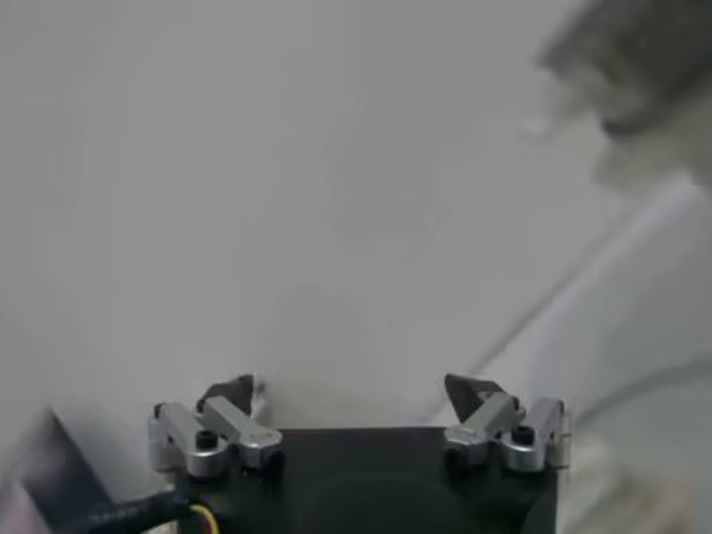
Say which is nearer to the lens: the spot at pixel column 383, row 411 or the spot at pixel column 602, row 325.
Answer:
the spot at pixel column 602, row 325
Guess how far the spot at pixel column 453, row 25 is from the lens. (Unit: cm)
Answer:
about 59.7 cm
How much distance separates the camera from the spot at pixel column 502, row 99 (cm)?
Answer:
about 60.2 cm
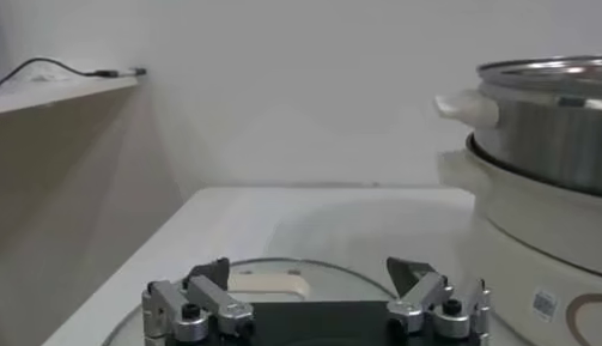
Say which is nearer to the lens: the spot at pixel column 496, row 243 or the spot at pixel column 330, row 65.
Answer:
the spot at pixel column 496, row 243
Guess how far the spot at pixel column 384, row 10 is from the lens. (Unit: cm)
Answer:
about 60.6 cm
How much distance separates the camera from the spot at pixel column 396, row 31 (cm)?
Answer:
about 61.3 cm
